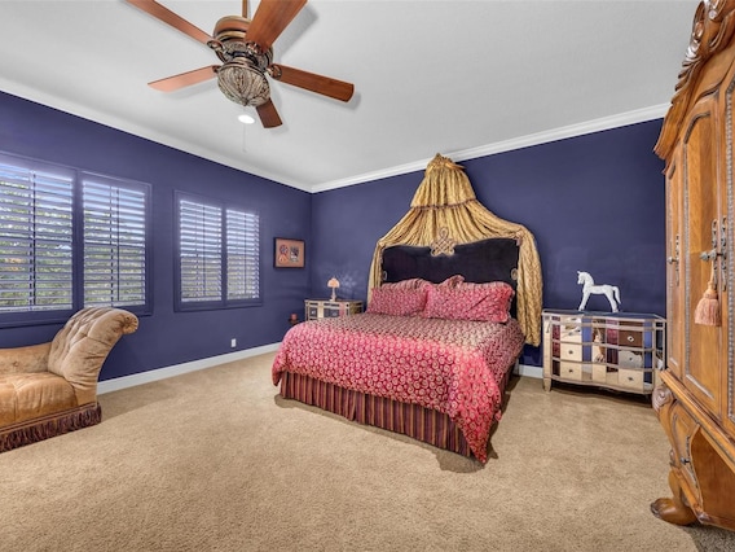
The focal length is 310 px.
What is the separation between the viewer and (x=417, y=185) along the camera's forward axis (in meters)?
4.53

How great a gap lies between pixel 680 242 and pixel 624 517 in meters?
1.35

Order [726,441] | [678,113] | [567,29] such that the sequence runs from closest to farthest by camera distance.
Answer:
1. [726,441]
2. [678,113]
3. [567,29]

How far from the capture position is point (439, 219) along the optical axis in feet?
13.8

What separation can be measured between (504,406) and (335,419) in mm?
1525

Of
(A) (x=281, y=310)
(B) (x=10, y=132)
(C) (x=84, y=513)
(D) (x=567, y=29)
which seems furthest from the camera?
(A) (x=281, y=310)

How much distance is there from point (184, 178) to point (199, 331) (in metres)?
1.93

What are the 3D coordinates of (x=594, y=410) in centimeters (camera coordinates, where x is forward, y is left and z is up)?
(278, -200, -118)

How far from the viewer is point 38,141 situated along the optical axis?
9.26 feet

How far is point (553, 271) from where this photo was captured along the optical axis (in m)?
3.60

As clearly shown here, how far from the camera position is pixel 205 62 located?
2.39 meters

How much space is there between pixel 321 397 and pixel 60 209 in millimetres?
3013

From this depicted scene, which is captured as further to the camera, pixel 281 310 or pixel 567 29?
pixel 281 310

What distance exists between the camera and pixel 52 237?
112 inches

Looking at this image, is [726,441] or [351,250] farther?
[351,250]

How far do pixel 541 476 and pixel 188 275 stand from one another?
13.3ft

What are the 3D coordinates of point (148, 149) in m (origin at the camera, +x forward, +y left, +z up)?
(3.55, 2.51, 1.44)

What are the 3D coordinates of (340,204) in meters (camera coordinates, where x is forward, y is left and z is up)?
(5.31, 0.46, 1.22)

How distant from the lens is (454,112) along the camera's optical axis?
311 cm

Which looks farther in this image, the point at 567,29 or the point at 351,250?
the point at 351,250

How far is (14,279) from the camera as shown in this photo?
2679mm

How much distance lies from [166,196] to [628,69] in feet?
15.3

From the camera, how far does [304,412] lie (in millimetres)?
2736
